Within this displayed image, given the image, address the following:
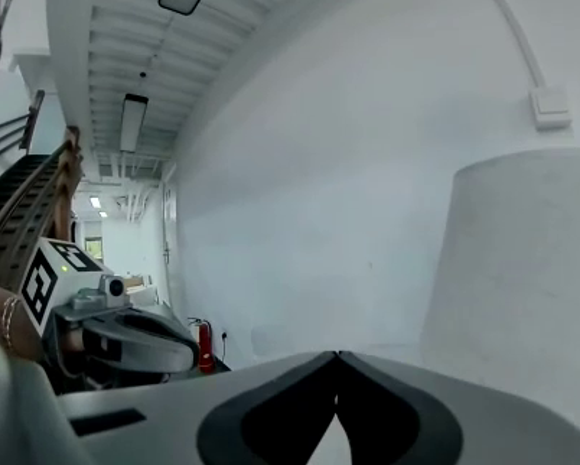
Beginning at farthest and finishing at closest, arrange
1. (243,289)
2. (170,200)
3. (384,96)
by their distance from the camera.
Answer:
(170,200) > (243,289) > (384,96)

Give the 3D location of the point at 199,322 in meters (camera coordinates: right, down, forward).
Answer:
(-0.827, 0.780, 1.857)

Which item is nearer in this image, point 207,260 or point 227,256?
point 227,256

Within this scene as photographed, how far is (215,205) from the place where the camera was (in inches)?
64.26

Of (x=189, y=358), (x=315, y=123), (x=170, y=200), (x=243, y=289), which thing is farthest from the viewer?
(x=170, y=200)

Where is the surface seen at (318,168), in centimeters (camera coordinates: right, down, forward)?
(10.2, -24.6, 81.8)

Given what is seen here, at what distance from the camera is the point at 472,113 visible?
15.51 inches

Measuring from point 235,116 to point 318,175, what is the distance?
3.137ft

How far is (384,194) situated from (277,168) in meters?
0.566

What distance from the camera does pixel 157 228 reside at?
3962 millimetres

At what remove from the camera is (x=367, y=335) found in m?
0.644

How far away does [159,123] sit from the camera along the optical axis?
8.843 ft

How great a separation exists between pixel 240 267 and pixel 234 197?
0.435 metres

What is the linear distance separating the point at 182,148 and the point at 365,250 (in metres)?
2.764

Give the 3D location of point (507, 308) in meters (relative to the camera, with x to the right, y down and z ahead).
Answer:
(0.131, 0.046, 0.088)

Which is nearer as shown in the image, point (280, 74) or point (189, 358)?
point (189, 358)

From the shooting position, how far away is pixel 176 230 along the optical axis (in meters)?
2.761

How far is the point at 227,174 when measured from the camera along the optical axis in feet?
4.826

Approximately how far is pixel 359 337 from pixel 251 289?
72.5 cm

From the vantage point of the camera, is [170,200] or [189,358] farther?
[170,200]

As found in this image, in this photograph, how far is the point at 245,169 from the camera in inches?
49.76

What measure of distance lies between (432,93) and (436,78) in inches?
1.94

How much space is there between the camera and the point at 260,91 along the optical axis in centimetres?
117.9
